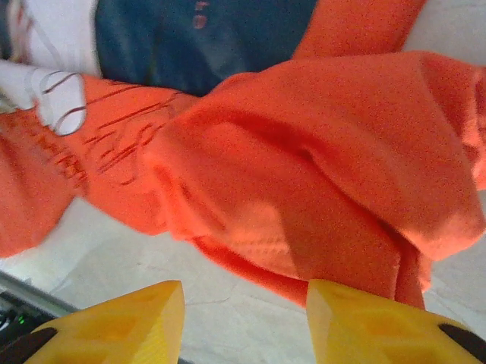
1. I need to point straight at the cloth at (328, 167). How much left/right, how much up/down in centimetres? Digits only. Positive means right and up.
(2.5, 3.8)
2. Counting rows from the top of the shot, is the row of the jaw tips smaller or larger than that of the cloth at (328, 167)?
larger
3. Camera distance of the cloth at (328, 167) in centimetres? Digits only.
8.8
